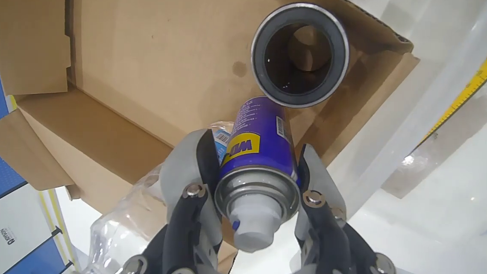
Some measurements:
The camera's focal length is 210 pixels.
Prompt: Estimate how far from the lens the black cylinder is. Tell me briefly.
Response: Close to 0.16 m.

Prompt: How much is the width of the black cylinder? Tell me briefly.
Response: Looks like 0.05 m.

